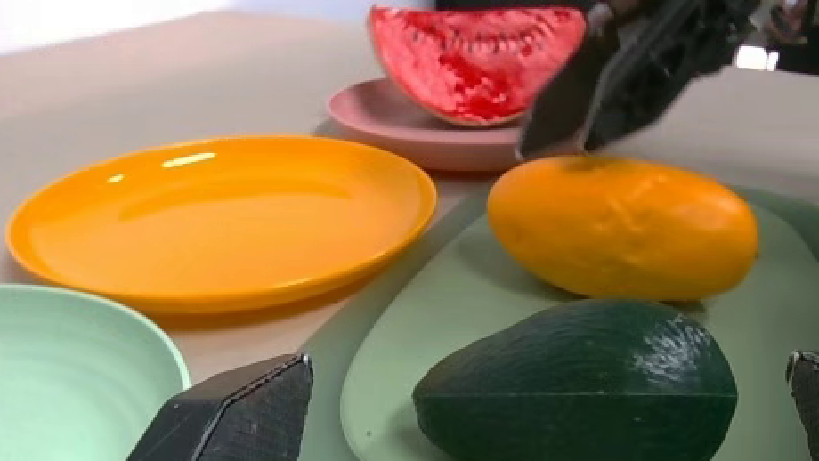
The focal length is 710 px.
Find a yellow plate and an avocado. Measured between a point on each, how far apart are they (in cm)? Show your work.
Yellow plate: pixel (225, 225), depth ≈ 34.4 cm
Avocado: pixel (604, 397), depth ≈ 17.1 cm
Difference in the image plane ≈ 17.1 cm
Depth difference = 34.4 - 17.1 = 17.3 cm
Distance = sqrt(difference in the image plane^2 + depth difference^2) = sqrt(17.1^2 + 17.3^2) = 24.3 cm
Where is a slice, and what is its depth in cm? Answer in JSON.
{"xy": [474, 68], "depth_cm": 47.8}
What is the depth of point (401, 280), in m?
0.301
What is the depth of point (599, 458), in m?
0.173
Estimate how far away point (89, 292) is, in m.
0.260
